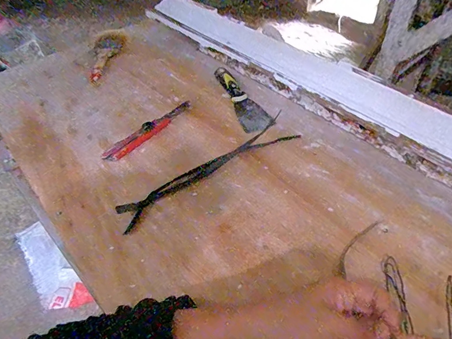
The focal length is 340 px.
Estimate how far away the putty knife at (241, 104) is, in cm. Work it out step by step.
Edges: (214, 73), (265, 128)
Physical span parallel to the image plane ≈ 14.3 cm
Span in pixels = √((265 − 214)² + (128 − 73)²) = 75 px
Depth = focal length × physical span / span in pixels = 340 × 14.3 / 75 = 64.8 cm
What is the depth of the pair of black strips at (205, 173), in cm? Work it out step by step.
Edges: (123, 233), (300, 134)
Physical span parallel to the image plane ≈ 31.6 cm
Span in pixels = √((300 − 123)² + (233 − 134)²) = 203 px
Depth = focal length × physical span / span in pixels = 340 × 31.6 / 203 = 52.9 cm
